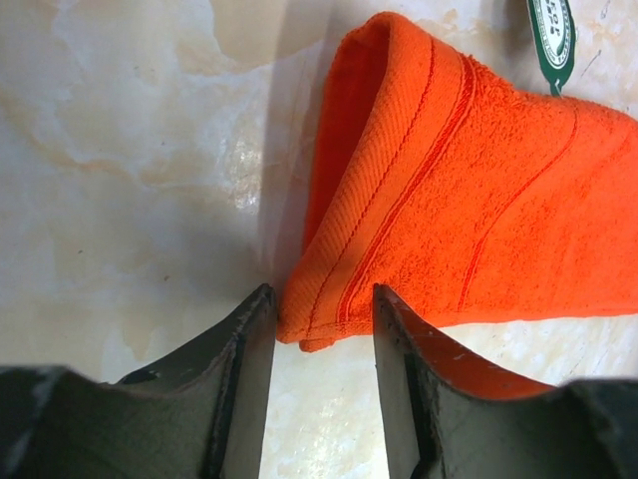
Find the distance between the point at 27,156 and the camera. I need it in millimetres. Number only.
103
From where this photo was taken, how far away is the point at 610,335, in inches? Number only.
13.4
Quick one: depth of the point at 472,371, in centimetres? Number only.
7.6
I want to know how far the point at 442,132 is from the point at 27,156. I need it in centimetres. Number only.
12.1
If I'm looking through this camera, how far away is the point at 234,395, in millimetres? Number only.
72
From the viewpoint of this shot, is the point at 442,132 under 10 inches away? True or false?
True.
